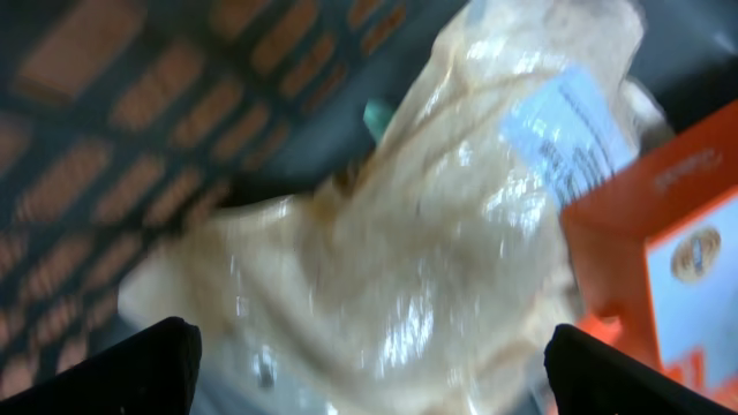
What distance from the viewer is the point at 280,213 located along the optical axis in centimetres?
14.6

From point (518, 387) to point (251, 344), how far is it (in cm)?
11.4

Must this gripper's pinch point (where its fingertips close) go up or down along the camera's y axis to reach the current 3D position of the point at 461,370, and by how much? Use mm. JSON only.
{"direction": "down", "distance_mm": 27}

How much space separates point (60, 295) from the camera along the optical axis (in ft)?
0.45

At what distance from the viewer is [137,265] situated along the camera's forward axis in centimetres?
16.2

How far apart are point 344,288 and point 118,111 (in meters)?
0.09

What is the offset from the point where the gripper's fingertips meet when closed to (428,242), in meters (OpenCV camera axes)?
(0.021, -0.022, 0.034)

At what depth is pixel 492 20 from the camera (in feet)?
0.40

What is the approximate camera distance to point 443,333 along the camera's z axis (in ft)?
0.45

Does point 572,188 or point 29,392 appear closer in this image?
point 29,392

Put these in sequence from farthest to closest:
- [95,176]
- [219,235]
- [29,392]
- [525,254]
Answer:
[219,235], [525,254], [95,176], [29,392]

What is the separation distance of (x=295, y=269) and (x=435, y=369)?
0.06 metres

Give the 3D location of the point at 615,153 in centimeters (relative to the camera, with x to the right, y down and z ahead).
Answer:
(8.1, -1.8, 12.4)

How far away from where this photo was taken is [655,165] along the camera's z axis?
11.9 centimetres

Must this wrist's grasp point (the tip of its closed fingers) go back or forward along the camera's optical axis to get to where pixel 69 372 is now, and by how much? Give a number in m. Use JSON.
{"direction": "back", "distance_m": 0.031}

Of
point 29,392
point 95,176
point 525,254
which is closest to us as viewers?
point 29,392

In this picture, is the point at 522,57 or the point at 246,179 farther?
the point at 246,179

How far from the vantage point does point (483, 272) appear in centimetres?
12.9

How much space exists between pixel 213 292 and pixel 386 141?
9.5cm

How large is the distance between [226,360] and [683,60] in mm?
249

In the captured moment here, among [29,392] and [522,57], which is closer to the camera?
[29,392]

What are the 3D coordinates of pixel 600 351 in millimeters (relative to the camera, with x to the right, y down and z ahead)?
(47, 29, 77)

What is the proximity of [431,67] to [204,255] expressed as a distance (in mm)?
116

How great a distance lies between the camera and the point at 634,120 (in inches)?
5.21

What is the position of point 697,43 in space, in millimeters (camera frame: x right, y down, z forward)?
(149, -76, 170)

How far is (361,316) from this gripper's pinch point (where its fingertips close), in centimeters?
4.2

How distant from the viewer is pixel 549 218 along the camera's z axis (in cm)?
12.4
